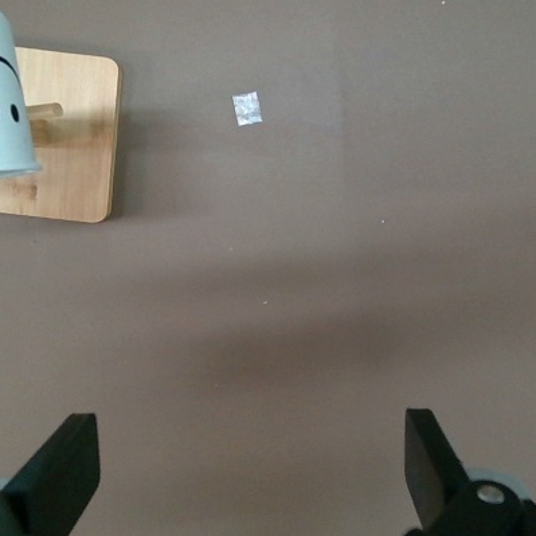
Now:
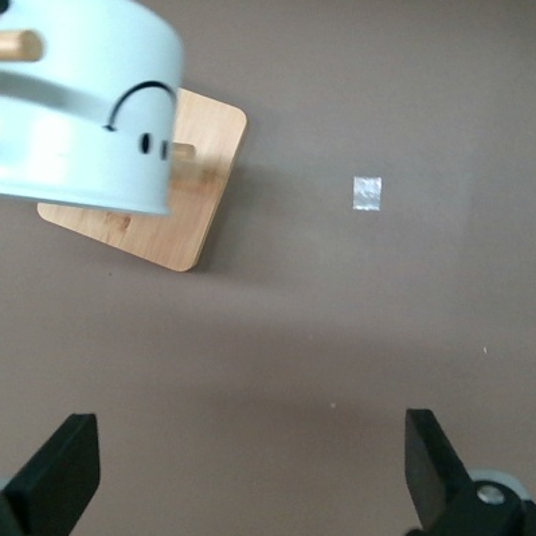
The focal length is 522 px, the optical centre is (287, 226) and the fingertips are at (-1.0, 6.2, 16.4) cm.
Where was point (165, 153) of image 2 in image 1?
[17, 116]
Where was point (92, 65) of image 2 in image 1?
out of view
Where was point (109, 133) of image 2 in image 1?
out of view
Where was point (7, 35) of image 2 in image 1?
out of view
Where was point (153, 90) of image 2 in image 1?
out of view
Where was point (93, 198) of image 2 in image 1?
out of view
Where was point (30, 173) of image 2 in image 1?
out of view
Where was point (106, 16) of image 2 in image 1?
out of view
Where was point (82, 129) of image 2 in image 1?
out of view
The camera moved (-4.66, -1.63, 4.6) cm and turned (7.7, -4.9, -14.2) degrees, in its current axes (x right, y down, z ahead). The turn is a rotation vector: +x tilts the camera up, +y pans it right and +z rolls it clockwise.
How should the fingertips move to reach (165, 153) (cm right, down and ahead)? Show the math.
Same point in image 1: (17, 116)
Lens distortion: small
Without the rotation = (17, 116) rotated by (-7.7, 4.9, 14.2) degrees = (101, 136)
Disparity in x = 101 - 165 = -64 px
Pixels from centre = 101 - 287 = -186 px
Depth = (focal length * move right - pixels from centre * move ahead) / disparity = (522 * (-4.66) - (-186) * 4.6) / (-64) = (-2432.52 - (-855.6)) / (-64) = -1576.92 / (-64) = 24.6 cm
Right of the camera = (x - centre x) * depth / focal length = (165 - 287) * 24.6 / 522 = -5.7 cm
Down from the camera = (y - centre y) * depth / focal length = (153 - 226) * 24.6 / 522 = -3.4 cm
Offset = (right, down, depth) - fingertips = (-5.7, -3.4, 24.6) - (-1.0, 6.2, 16.4) = (-4.7, -9.6, 8.2) cm
Between the fingers? no
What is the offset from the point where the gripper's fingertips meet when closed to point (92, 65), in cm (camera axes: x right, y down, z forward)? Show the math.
Same point in image 1: out of view, so can't triangulate
Depth by eye ~ 20.3 cm
Right of the camera = (x - centre x) * depth / focal length = (92 - 287) * 20.3 / 522 = -7.6 cm
Down from the camera = (y - centre y) * depth / focal length = (65 - 226) * 20.3 / 522 = -6.3 cm
Offset = (right, down, depth) - fingertips = (-7.6, -6.3, 20.3) - (-1.0, 6.2, 16.4) = (-6.6, -12.5, 3.9) cm
Between the fingers? no
